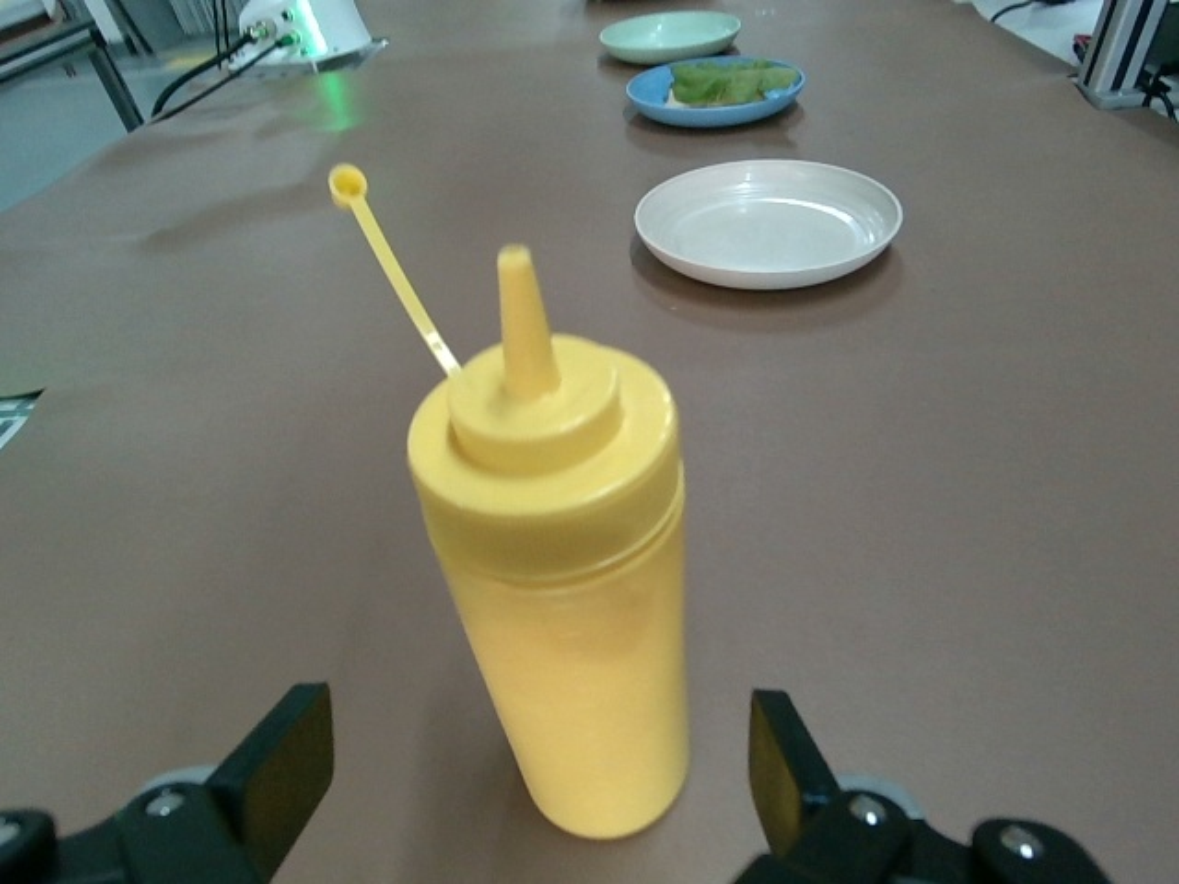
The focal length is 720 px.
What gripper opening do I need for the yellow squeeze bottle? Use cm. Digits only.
5.4
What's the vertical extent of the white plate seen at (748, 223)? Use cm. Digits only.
2.5
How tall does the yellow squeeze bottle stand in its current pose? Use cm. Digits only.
19.0
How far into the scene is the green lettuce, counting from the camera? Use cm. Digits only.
77.1
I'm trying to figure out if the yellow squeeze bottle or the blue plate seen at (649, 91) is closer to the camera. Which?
yellow squeeze bottle
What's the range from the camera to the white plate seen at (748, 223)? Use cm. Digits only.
56.4
